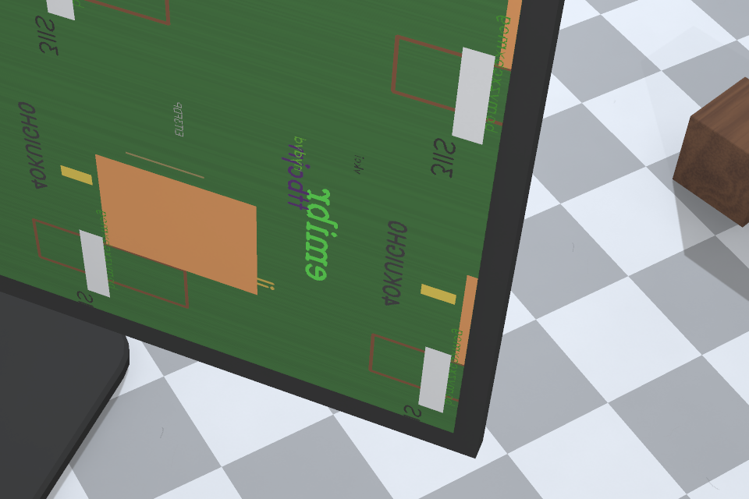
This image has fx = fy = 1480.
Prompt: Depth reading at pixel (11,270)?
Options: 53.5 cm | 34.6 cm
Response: 53.5 cm

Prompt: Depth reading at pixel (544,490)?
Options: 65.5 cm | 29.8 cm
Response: 65.5 cm

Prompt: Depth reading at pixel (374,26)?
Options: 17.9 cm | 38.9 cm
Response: 38.9 cm

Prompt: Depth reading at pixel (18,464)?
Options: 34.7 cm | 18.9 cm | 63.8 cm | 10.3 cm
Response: 63.8 cm

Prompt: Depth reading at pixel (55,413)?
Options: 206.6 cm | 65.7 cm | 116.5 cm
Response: 65.7 cm

